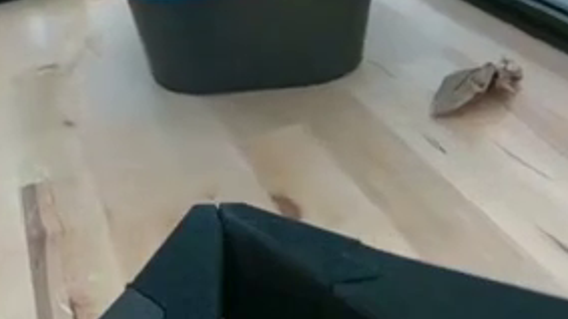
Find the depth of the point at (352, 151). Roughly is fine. 0.39 metres
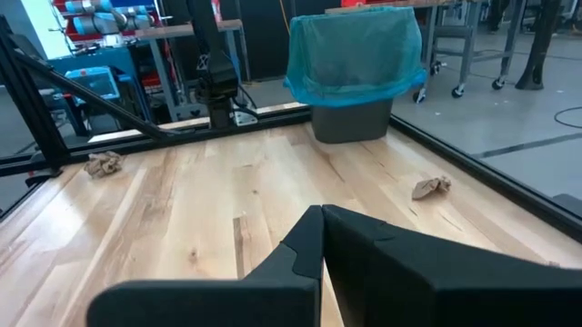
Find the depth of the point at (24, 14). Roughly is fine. 3.26 metres
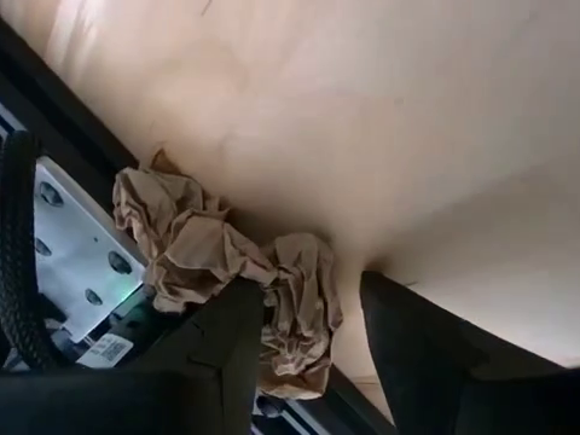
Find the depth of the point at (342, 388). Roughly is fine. 0.13 metres
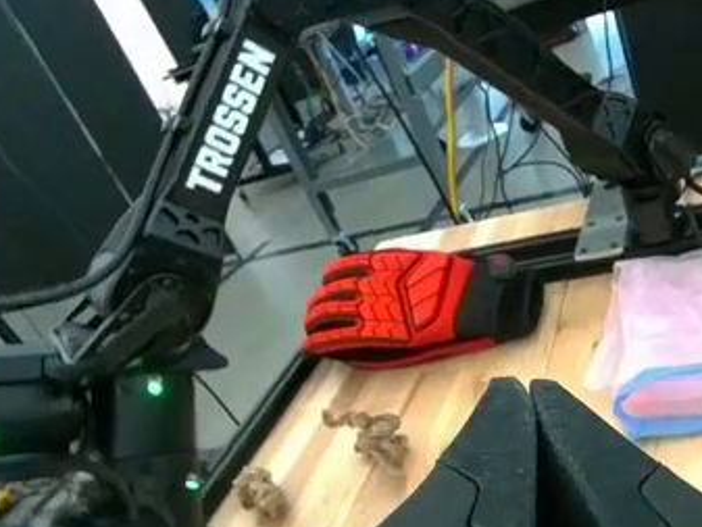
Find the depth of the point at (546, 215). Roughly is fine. 0.80 metres
